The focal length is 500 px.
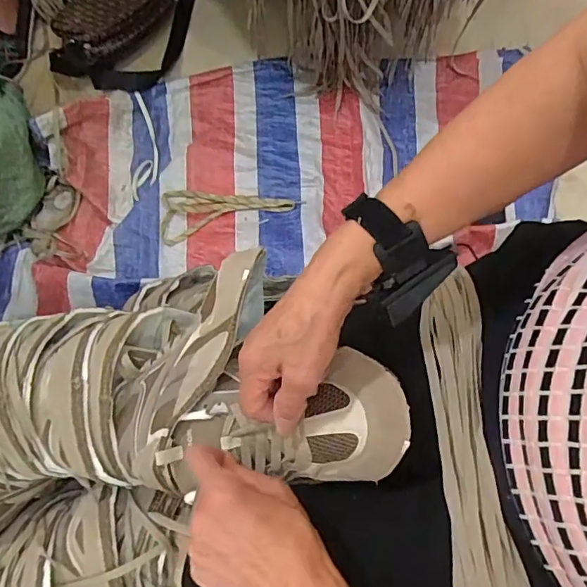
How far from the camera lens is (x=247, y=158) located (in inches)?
32.96

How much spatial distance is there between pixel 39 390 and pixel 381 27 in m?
0.668

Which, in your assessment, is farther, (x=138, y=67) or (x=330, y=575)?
(x=138, y=67)

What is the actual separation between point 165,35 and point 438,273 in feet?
2.467

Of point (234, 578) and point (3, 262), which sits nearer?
point (234, 578)

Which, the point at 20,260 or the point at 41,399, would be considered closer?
the point at 41,399

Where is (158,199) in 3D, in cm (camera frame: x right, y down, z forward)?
(-22.2, -15.5, 81.5)

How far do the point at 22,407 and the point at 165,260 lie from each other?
38.7cm

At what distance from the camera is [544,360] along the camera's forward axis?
0.298 m

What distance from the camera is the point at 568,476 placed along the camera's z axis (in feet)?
0.887

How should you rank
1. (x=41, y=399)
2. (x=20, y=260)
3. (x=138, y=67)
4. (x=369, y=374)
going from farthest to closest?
1. (x=138, y=67)
2. (x=20, y=260)
3. (x=41, y=399)
4. (x=369, y=374)

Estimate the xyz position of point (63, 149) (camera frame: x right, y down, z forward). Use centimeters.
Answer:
(-37.0, -23.2, 79.7)

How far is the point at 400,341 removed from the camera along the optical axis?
1.439 feet

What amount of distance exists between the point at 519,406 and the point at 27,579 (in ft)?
1.483

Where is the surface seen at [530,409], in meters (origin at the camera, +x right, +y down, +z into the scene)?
(0.142, 0.070, 0.297)

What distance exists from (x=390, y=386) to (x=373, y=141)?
0.595 metres

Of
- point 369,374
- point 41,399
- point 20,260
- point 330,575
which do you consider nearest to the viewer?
point 330,575

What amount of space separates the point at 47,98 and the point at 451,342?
86.2 cm

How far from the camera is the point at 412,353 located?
0.440 metres

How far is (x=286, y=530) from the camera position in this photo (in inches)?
12.34

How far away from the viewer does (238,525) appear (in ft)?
1.024

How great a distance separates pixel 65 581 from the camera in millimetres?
459

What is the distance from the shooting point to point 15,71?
2.863 ft
